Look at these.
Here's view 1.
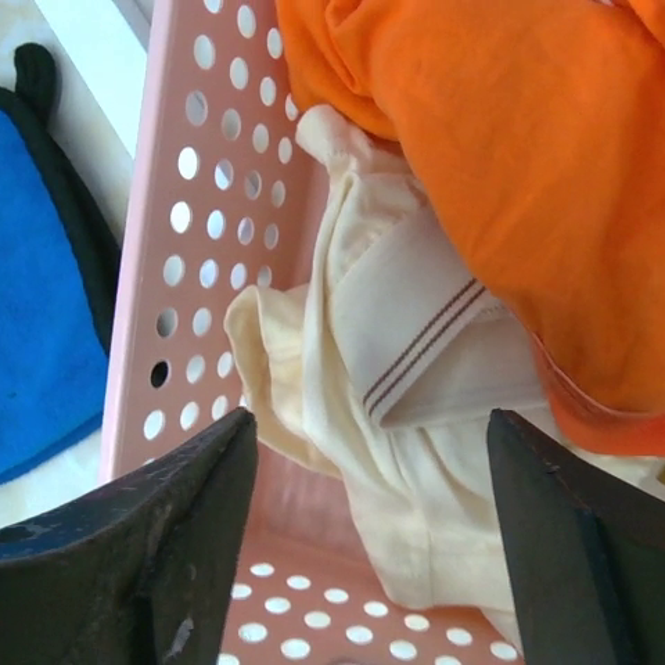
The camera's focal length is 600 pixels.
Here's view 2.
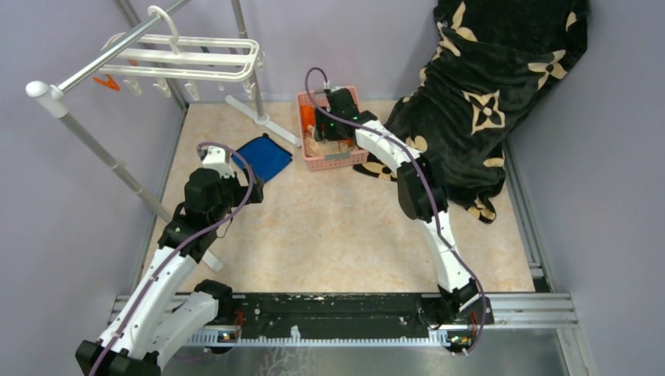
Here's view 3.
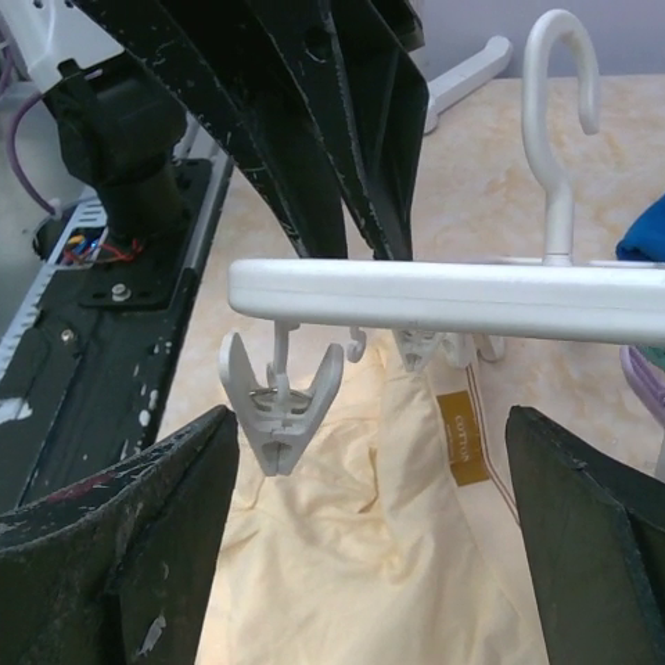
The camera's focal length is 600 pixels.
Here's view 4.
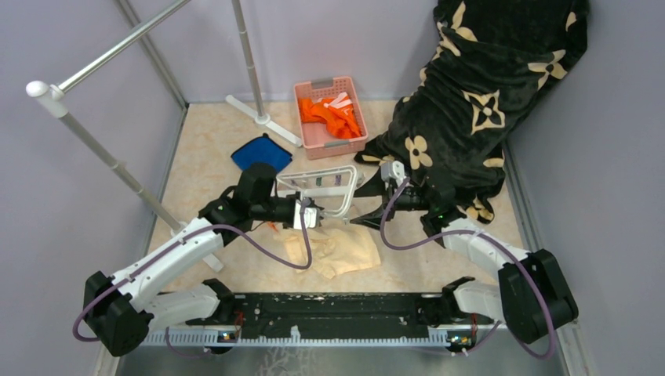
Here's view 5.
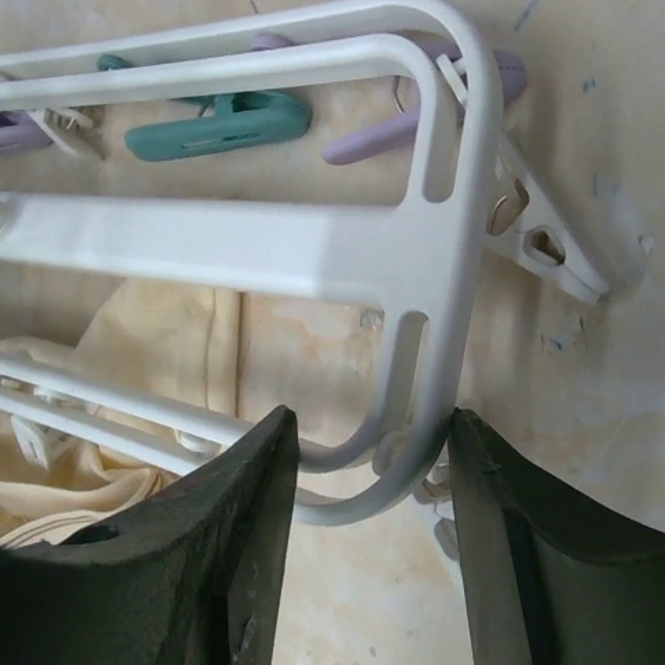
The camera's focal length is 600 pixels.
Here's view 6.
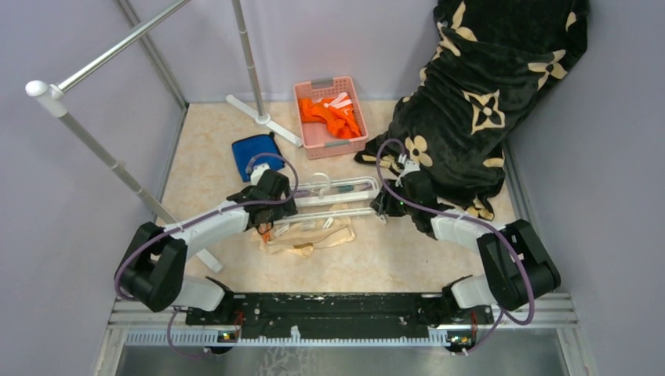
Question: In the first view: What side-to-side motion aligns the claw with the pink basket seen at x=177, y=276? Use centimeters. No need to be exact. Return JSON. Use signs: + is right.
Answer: {"right_cm": -6}

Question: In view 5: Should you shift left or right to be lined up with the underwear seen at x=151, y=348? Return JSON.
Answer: {"value": "left"}

